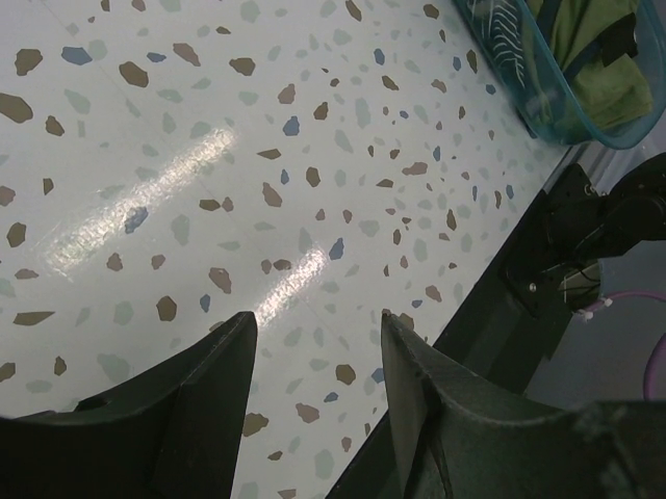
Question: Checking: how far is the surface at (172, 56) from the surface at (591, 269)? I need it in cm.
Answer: 48.1 centimeters.

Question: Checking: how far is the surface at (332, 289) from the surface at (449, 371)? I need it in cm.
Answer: 23.0 centimeters.

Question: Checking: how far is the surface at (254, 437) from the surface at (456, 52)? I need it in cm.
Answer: 40.7 centimeters.

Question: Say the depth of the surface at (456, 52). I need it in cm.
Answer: 42.0 centimeters.

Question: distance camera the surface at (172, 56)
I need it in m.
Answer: 0.278 meters.

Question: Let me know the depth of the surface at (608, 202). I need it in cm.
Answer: 36.3 centimeters.

